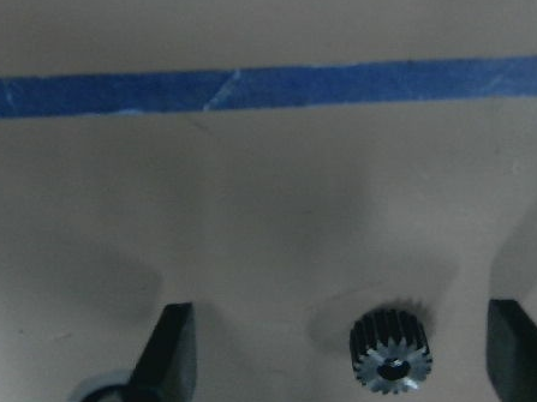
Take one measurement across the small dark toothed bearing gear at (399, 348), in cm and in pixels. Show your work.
True size ≈ 2.1 cm
Opposite edges: (352, 360), (427, 342)
Size in the image = √((427 - 352)² + (360 - 342)²) = 77 px
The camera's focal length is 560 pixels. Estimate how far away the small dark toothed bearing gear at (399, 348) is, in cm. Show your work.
Depth = focal length × true size / size in the image = 560 × 2.1 / 77 = 15.3 cm
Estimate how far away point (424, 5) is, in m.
0.120
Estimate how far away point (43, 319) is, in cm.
15.6
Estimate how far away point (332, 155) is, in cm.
13.5
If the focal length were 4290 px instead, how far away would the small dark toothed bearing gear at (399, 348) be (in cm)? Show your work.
Depth = focal length × true size / size in the image = 4290 × 2.1 / 77 = 117.0 cm
